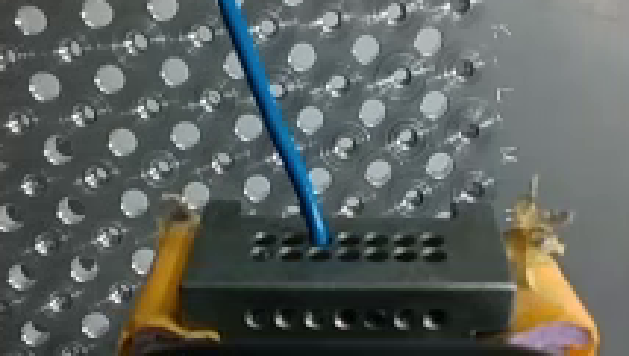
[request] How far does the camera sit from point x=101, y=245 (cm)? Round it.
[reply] 29 cm
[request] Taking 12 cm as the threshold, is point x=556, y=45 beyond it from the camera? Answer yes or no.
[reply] yes
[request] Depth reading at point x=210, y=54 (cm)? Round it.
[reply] 27 cm
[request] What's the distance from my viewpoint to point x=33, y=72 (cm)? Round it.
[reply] 27 cm
